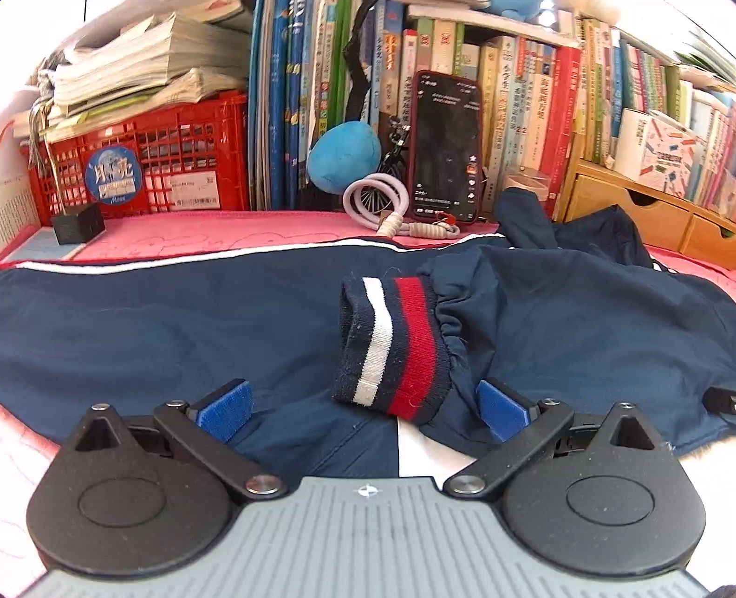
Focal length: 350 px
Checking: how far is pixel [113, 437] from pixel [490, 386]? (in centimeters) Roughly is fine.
Close to 13 cm.
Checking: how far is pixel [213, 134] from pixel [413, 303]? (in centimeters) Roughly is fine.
Close to 28 cm.
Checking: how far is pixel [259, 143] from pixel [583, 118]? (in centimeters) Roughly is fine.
Close to 41 cm.
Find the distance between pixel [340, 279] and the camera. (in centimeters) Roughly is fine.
Looks like 23 cm.
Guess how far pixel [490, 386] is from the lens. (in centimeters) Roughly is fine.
13 cm, roughly.
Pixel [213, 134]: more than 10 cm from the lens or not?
yep
